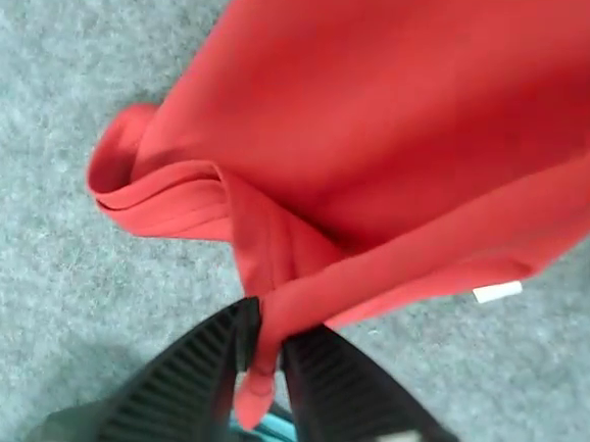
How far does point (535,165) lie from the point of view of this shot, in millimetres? 144mm
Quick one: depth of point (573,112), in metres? 0.138m
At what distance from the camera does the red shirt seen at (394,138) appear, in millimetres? 149mm
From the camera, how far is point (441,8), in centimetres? 13.8cm
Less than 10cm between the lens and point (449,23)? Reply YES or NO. NO
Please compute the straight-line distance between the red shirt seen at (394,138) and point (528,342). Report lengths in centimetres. 8.3cm
